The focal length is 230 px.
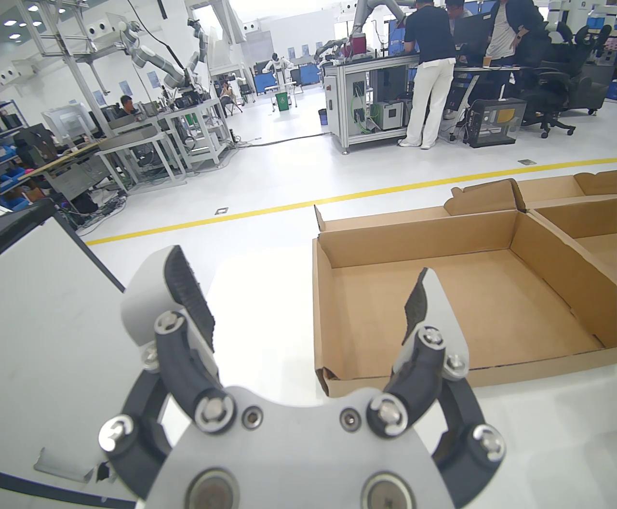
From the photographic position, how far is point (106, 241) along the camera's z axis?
230.6 cm

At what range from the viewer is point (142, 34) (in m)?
2.907

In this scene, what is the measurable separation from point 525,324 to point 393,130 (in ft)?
10.303

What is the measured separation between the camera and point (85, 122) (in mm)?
3020

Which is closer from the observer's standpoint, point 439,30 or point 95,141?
point 439,30

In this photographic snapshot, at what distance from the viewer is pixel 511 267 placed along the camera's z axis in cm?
32.9

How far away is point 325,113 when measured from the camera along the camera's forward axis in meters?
4.028

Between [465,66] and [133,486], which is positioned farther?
[465,66]

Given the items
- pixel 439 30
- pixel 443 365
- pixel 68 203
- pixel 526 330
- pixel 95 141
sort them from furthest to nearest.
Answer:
pixel 95 141
pixel 68 203
pixel 439 30
pixel 526 330
pixel 443 365

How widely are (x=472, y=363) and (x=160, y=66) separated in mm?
3877

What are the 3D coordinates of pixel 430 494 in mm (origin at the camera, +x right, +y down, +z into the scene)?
(28, 52, 45)

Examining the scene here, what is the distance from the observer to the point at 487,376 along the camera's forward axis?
0.207 meters

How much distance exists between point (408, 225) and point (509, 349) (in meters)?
0.203

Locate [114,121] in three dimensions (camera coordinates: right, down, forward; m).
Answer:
(-2.762, -2.017, 3.222)

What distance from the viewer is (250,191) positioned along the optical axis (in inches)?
100.06

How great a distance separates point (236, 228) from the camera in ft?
6.566

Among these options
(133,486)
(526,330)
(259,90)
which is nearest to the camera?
(133,486)

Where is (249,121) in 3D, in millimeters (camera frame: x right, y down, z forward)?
(-1178, -3119, 5177)

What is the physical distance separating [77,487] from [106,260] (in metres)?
2.304

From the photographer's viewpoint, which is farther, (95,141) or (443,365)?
(95,141)

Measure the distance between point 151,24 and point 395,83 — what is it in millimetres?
3759

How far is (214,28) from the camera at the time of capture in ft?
13.152

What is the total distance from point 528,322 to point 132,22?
4.439 meters
